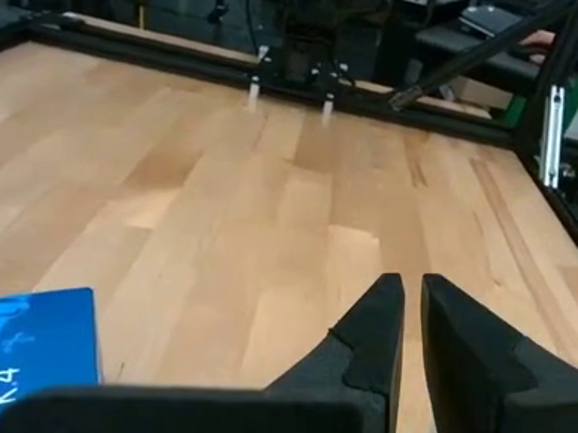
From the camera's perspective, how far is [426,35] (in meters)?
1.026

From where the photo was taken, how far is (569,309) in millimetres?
407

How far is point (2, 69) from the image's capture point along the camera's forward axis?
0.621 m

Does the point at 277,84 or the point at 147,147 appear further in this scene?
the point at 277,84

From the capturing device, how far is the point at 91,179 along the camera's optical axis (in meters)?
0.458

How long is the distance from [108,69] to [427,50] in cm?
64.5

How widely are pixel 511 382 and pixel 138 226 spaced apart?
0.387 metres

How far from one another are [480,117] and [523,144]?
8.1cm

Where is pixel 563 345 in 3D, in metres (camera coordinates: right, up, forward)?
(0.226, -0.107, 0.369)

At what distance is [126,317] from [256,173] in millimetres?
219

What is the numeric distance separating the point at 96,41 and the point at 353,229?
1.621 ft

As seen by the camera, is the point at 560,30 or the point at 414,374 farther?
the point at 560,30

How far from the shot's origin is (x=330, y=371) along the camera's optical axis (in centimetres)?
6.2

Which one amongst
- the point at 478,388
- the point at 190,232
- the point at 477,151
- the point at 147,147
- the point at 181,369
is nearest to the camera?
the point at 478,388

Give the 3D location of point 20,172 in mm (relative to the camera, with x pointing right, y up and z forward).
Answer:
(-226, 38, 451)

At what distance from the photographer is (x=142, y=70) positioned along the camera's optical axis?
69.5 centimetres

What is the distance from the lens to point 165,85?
2.194ft

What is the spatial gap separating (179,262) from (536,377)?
1.151 feet

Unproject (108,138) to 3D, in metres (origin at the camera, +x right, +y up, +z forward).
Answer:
(-0.180, 0.080, 0.523)

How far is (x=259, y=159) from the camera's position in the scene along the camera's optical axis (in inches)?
21.29

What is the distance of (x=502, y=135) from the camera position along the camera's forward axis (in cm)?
70.8

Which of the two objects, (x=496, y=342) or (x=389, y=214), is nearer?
(x=496, y=342)

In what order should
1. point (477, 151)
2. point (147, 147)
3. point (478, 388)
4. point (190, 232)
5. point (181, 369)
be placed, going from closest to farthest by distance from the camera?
point (478, 388), point (181, 369), point (190, 232), point (147, 147), point (477, 151)
